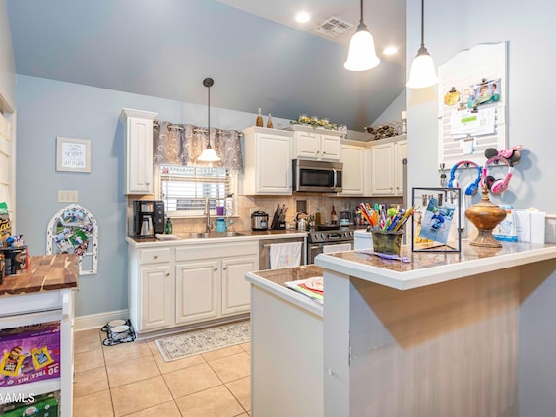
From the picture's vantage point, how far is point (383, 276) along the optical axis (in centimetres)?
85

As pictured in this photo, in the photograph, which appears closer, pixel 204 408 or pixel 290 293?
pixel 290 293

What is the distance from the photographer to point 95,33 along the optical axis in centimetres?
277

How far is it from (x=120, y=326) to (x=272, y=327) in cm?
232

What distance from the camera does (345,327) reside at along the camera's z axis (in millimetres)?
982

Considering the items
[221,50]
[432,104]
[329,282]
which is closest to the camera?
[329,282]

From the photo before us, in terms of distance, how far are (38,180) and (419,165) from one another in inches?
128

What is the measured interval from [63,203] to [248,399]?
2.49 metres

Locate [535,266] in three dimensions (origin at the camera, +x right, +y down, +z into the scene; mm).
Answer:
(1148, 257, 1502)

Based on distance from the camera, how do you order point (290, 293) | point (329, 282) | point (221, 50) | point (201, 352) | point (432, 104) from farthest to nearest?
point (221, 50)
point (201, 352)
point (432, 104)
point (290, 293)
point (329, 282)

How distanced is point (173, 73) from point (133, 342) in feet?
8.76

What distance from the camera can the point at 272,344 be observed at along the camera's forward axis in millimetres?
1460

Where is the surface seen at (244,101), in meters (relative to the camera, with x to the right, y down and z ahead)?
(-0.41, -1.29, 3.91)

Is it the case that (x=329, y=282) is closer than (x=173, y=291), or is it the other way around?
(x=329, y=282)

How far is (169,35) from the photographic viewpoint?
9.77 feet

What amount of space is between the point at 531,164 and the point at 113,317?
3.64 m

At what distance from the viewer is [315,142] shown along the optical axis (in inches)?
164

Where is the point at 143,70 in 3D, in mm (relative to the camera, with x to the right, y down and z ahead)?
(-1350, -1381, 3182)

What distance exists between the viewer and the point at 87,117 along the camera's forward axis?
3165 mm

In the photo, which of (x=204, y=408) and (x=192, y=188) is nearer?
(x=204, y=408)

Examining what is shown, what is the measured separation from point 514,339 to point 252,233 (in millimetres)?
2606

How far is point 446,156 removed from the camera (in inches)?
71.5

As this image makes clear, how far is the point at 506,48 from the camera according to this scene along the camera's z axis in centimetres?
158
